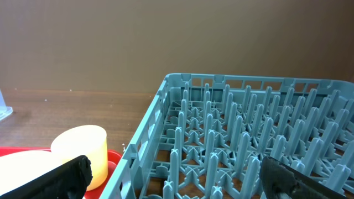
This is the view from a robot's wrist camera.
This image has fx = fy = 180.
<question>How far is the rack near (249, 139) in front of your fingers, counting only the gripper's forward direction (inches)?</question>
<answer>Roughly 6.1 inches.</answer>
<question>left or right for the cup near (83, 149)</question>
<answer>Left.</answer>
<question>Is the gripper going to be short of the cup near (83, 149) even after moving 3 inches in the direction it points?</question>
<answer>Yes.</answer>
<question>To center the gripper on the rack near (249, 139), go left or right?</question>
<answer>Right.</answer>
